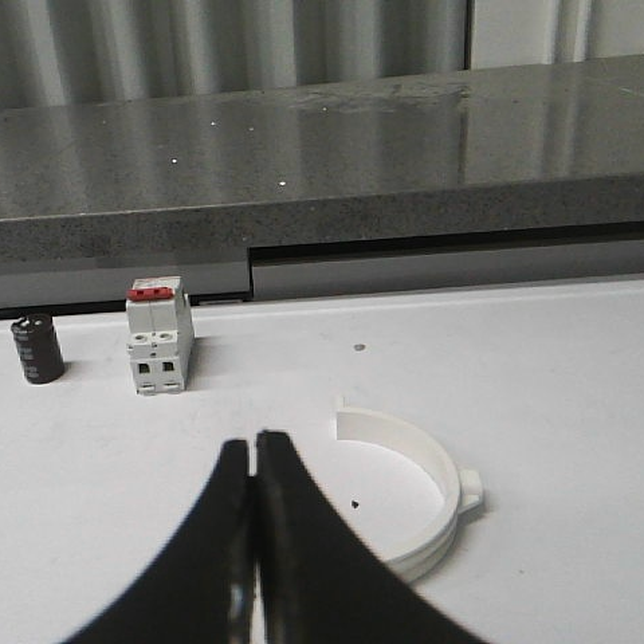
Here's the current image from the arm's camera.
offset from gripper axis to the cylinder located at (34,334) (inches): 6 left and 5 down
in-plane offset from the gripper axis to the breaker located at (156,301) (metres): 0.07 left and 0.09 down
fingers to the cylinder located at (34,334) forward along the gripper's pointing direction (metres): 0.35
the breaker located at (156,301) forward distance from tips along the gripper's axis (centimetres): 34
